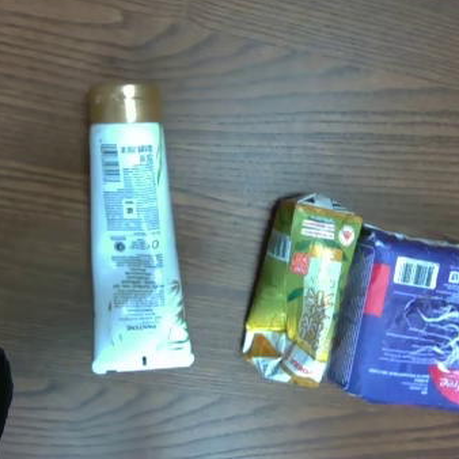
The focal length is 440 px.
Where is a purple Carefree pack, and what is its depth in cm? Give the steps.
Location: (432, 289)
Edge pixels: (411, 404), (440, 242)
Size in pixels = √((440 - 411)² + (404 - 242)²) = 165 px
Physical size ≈ 12.1 cm
Distance from the camera = focal length · physical size / size in pixels = 440 · 12.1 / 165 = 32.3 cm
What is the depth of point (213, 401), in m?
0.359
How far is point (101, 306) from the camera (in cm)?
32.0
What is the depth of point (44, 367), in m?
0.337
